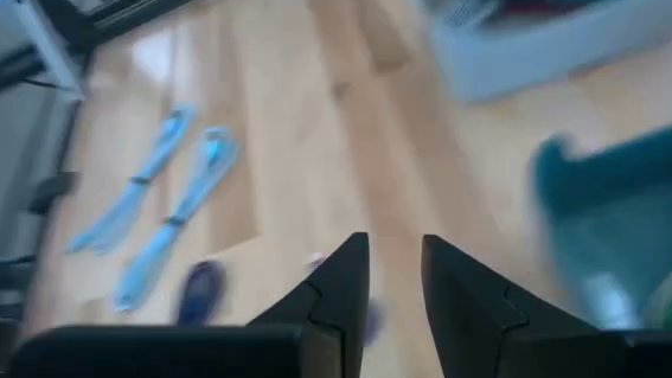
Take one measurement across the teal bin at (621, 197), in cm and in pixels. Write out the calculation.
Physical span ≈ 8.9 cm
Opposite edges: (615, 147), (637, 312)
Span in pixels = sqrt((637 - 615)^2 + (312 - 147)^2) = 166 px
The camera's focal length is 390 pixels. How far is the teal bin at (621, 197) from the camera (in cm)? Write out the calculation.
Depth = focal length * physical span / span in pixels = 390 * 8.9 / 166 = 20.9 cm
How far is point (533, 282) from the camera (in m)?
0.226
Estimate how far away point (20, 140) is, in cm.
49.0
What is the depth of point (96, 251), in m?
0.350
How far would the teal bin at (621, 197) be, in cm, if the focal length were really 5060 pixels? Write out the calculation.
Depth = focal length * physical span / span in pixels = 5060 * 8.9 / 166 = 271.3 cm
